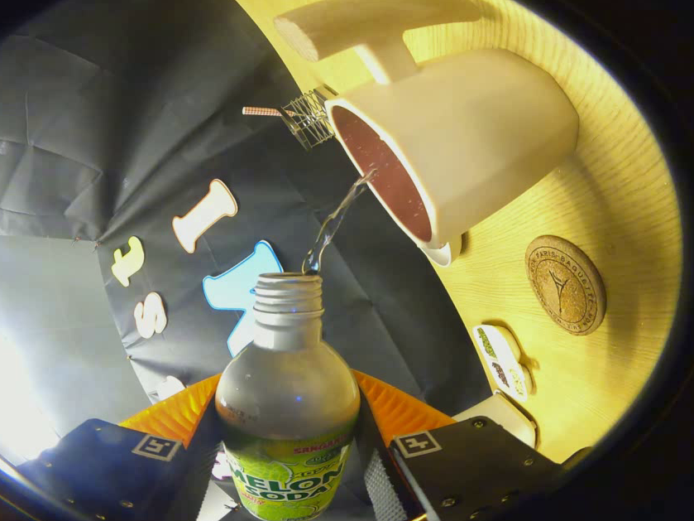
Along the camera's viewing axis, the small packet at (502,359) is 29 cm out.
Depth comparison of the cup at (462,147) and the bottle at (287,404): the farther is the bottle.
The photo places pixel (183,374) at a depth of 77 cm.
Of pixel (455,410) and pixel (270,356), the camera is farther from pixel (455,410).
The camera sees pixel (218,324) at a depth of 74 cm.
Pixel (134,176) lies at roughly 81 cm from the camera.
From the viewpoint of this photo, pixel (229,267) is 75 cm away.
From the viewpoint of this photo, pixel (226,289) is 75 cm away.
